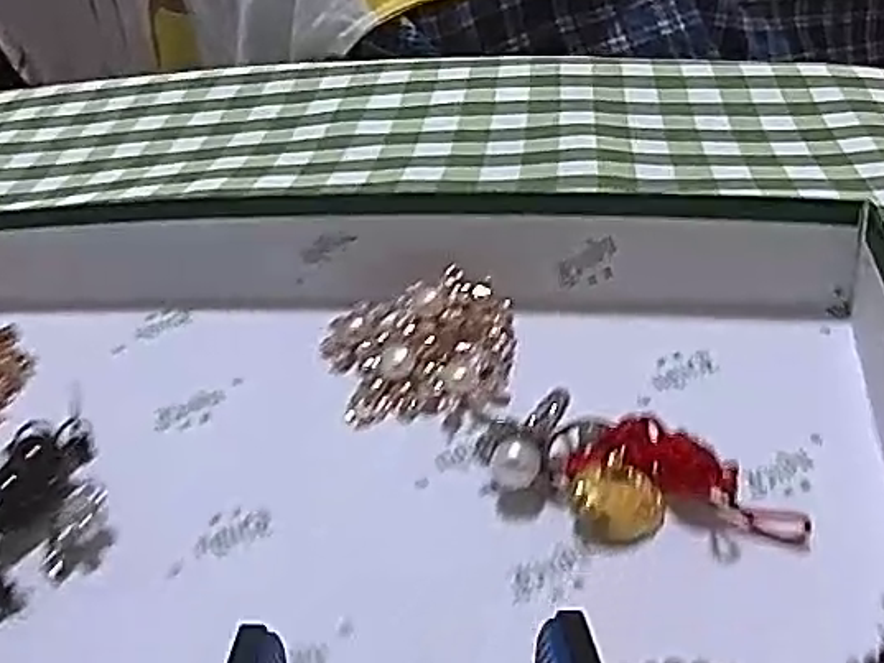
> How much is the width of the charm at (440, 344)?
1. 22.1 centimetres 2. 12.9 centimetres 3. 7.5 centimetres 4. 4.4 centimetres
4
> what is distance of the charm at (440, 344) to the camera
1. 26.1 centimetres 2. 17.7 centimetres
1
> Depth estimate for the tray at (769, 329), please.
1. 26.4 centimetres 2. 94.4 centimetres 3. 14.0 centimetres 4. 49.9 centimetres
1
